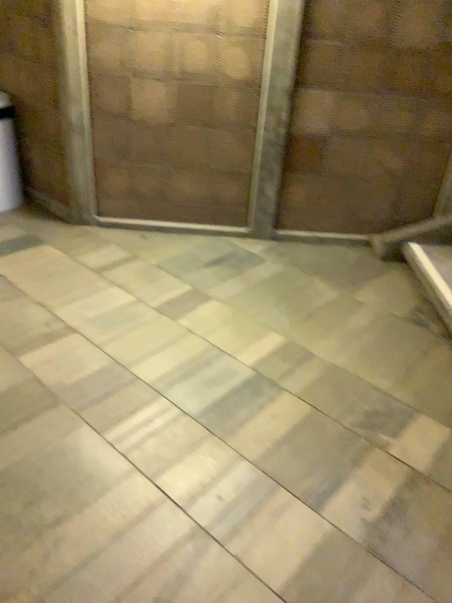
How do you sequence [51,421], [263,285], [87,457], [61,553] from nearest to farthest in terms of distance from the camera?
[61,553] → [87,457] → [51,421] → [263,285]

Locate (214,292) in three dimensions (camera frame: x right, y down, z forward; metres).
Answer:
(-0.06, -0.02, 2.79)

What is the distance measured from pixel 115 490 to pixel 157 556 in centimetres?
27

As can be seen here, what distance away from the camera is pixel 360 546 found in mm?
1550

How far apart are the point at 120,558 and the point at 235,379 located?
0.89 meters

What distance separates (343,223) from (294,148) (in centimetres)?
61

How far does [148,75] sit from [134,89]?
0.12 m

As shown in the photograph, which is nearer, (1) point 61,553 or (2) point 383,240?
(1) point 61,553

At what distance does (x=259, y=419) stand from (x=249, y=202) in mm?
1711

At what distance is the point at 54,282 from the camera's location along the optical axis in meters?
2.75

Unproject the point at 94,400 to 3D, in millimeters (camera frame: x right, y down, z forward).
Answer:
(-520, 419, 2002)

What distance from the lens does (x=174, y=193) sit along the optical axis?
3295 millimetres

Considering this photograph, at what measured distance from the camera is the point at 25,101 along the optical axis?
131 inches

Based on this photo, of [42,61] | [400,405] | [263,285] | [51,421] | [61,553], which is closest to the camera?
[61,553]

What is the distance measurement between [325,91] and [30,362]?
7.17ft

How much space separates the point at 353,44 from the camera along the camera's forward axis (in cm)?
280

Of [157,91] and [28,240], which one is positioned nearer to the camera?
[157,91]

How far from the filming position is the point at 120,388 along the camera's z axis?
6.80 ft

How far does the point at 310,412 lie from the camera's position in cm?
204

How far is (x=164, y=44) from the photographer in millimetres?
2830

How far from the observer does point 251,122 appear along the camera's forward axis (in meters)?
3.03

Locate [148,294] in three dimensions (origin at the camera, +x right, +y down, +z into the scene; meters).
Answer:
(-0.41, 0.00, 2.72)

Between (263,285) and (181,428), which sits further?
(263,285)
